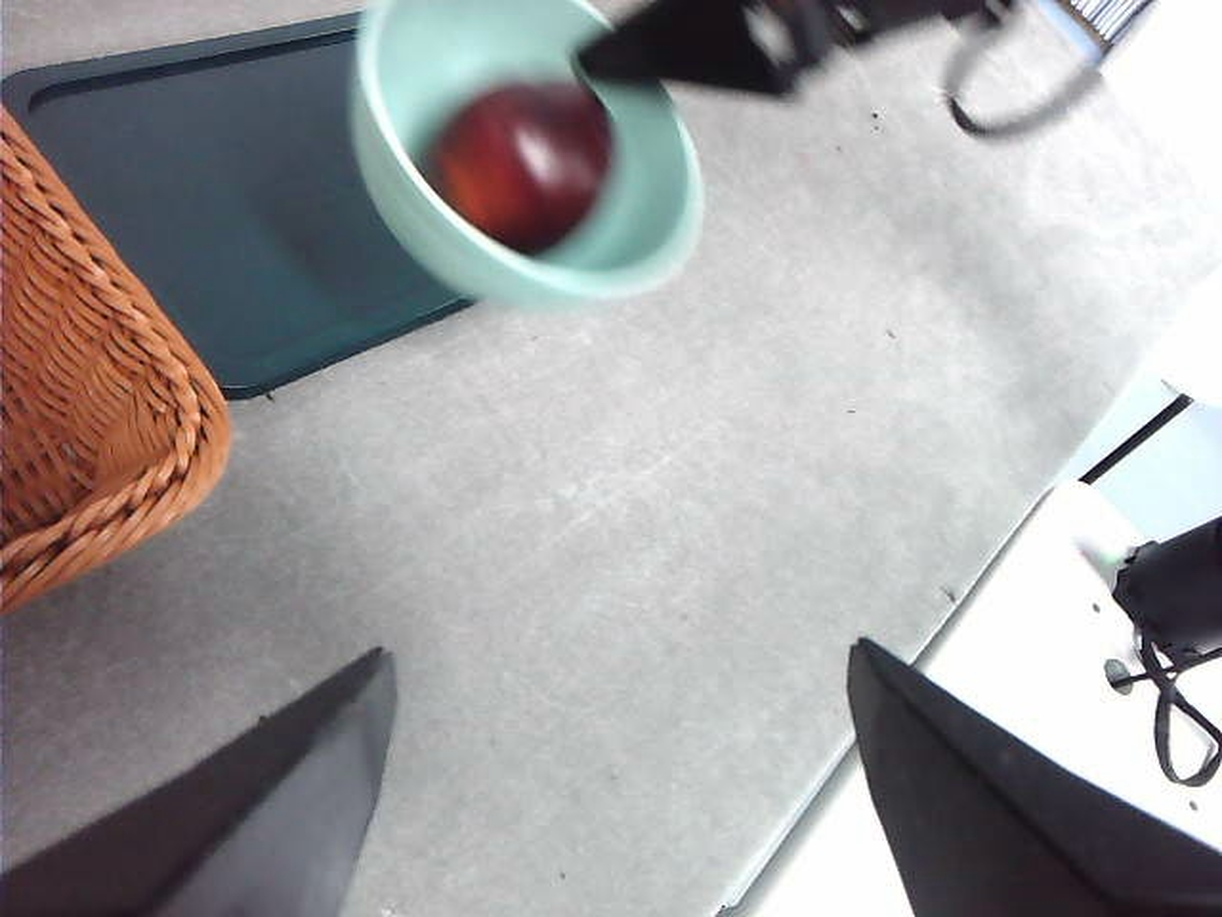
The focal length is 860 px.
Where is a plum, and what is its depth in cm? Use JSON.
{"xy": [529, 155], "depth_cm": 32.2}
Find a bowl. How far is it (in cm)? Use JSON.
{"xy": [631, 249], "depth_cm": 33.5}
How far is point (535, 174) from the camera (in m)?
0.324
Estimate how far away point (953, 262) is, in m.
0.576
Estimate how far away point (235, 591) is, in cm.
30.0
